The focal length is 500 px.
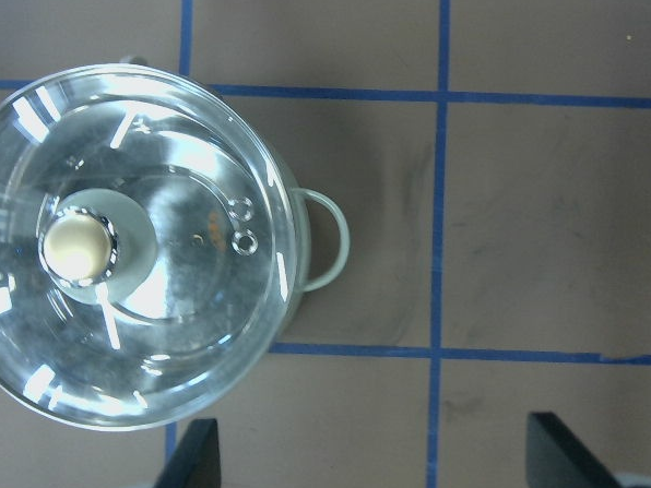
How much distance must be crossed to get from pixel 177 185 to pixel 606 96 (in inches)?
15.44

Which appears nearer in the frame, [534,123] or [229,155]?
[229,155]

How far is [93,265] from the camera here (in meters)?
0.277

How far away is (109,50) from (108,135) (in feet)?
0.450

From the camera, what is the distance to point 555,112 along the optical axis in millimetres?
461

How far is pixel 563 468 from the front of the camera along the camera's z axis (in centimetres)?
12.3

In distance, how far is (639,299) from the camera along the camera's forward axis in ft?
1.515

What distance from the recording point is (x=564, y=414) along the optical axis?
0.465m

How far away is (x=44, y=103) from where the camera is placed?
35.0cm

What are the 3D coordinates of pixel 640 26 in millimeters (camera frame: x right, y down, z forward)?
(293, -202, 458)

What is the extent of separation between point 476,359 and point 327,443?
159mm

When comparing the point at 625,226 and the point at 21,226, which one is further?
the point at 625,226

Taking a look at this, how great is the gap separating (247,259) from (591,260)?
1.036ft

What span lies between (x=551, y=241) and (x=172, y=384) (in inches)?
13.71

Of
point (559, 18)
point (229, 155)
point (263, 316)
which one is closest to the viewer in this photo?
point (263, 316)

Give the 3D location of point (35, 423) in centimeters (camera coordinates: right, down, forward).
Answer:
(-27.2, 16.8, 47.9)

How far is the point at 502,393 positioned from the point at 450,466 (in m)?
0.083

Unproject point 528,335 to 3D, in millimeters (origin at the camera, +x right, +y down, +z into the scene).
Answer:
(188, 85, 465)

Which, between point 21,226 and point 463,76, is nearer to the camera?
point 21,226

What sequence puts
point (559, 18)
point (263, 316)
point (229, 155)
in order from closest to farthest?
point (263, 316) < point (229, 155) < point (559, 18)

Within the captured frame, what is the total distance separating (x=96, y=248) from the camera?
0.278m

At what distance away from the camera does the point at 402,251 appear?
0.467 metres

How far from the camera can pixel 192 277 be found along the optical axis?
39.4 centimetres
